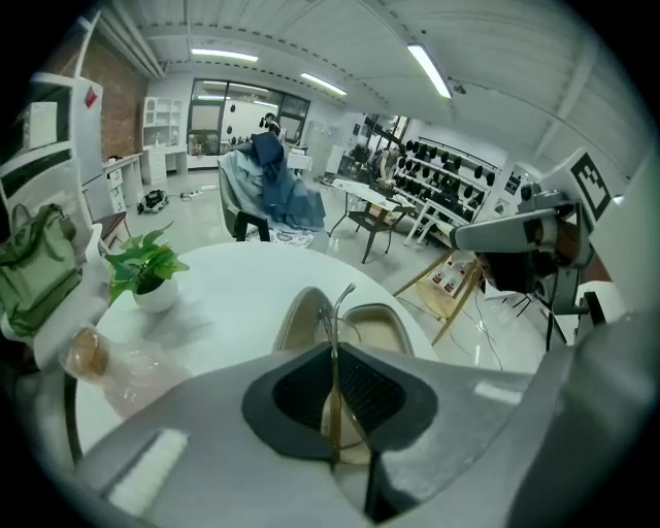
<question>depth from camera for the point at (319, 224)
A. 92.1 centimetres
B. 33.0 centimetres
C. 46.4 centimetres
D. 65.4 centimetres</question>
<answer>A</answer>
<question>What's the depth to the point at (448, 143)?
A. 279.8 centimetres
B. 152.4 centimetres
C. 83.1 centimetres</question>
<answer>A</answer>
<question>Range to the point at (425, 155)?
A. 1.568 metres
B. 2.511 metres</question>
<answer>B</answer>
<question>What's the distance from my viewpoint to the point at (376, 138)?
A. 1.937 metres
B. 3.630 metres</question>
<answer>B</answer>
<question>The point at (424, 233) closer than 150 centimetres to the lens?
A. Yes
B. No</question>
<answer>B</answer>
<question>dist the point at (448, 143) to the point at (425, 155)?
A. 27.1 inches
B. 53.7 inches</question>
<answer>B</answer>
